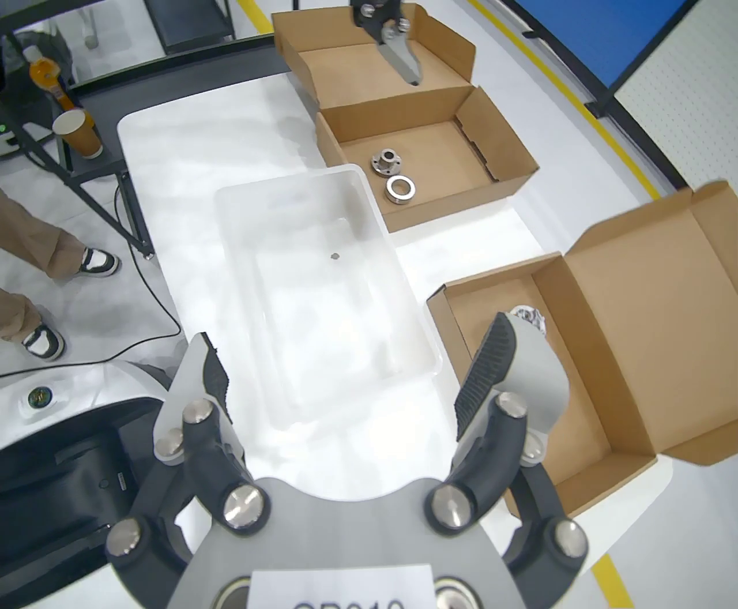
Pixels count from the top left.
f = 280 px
In this picture, how far from the camera is the point at (651, 431)? 0.349 m.
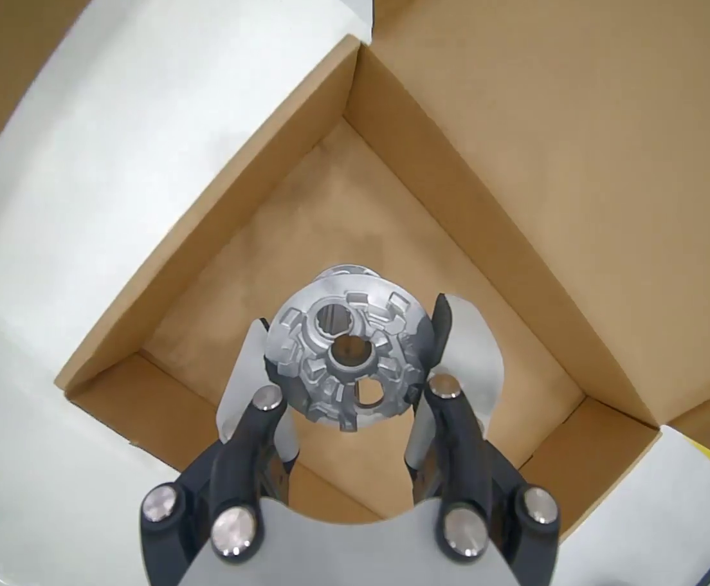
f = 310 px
In this picture, how far from the camera is the point at (337, 235)? 0.215 m.
